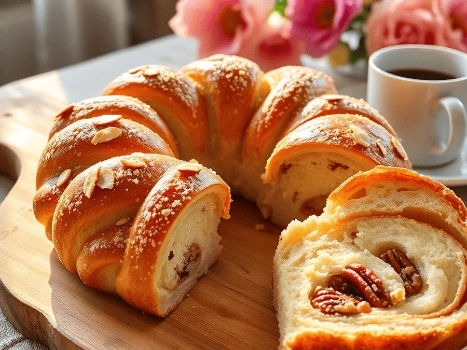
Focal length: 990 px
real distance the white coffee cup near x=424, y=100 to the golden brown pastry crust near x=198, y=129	15 centimeters.
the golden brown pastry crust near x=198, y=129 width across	21 centimeters.
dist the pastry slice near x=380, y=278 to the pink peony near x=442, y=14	30 centimeters.
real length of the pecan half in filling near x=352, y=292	4 centimeters.
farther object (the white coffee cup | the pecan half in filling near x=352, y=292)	The white coffee cup.
